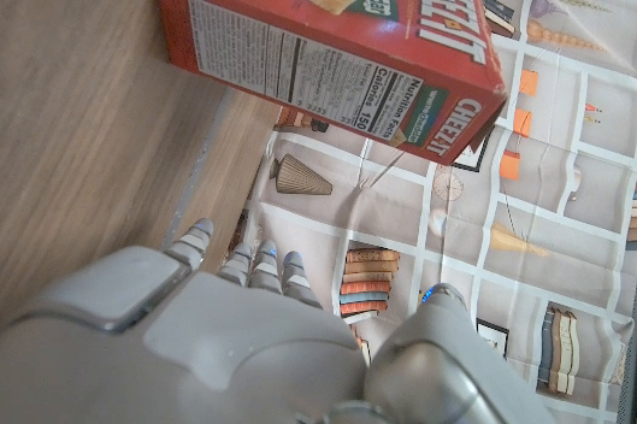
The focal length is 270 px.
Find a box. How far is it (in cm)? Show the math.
Pixel: (382, 65)
Edge pixels: (225, 82), (502, 82)
Size in the image = 502 − 225 = 277 px
Real size ≈ 15.2 cm
Distance = focal length × real size ÷ size in the image = 270 × 15.2 ÷ 277 = 14.8 cm
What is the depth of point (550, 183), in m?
0.590
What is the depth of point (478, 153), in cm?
59.7
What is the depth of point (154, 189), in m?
0.205
